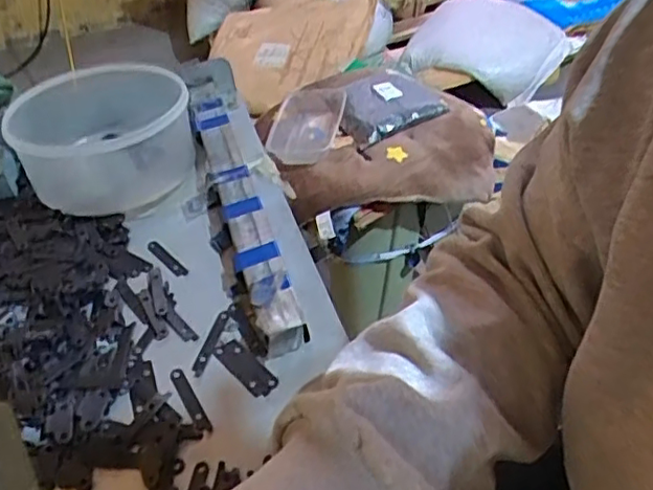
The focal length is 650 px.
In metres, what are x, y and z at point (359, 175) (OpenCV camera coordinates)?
(0.051, -0.107, 1.001)

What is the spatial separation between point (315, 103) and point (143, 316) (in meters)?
0.75

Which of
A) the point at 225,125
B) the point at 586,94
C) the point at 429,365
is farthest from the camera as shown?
the point at 225,125

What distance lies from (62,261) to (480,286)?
32.8cm

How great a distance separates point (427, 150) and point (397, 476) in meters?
0.81

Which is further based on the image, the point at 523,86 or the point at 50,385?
the point at 523,86

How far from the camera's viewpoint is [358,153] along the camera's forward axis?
3.459 feet

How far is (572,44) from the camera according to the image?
2.02 metres

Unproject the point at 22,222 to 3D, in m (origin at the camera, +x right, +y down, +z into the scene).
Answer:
(-0.251, -0.019, 0.537)

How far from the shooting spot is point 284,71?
1999mm

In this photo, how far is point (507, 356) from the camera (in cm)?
33.6

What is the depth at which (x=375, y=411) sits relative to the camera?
0.962ft

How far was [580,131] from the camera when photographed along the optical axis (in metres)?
0.28

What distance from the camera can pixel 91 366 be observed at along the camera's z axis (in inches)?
16.93

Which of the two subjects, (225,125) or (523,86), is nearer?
(225,125)

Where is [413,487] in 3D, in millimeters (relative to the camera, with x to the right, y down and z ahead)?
(37, 103, 276)

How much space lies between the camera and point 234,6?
230.2cm

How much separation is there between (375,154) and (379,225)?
0.12 m

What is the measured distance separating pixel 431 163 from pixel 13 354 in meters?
0.72

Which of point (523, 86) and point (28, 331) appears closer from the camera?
point (28, 331)

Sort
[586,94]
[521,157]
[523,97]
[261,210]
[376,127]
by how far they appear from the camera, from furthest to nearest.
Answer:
[523,97]
[376,127]
[261,210]
[521,157]
[586,94]

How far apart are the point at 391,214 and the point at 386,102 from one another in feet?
0.66

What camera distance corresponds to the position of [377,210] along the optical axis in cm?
101.5
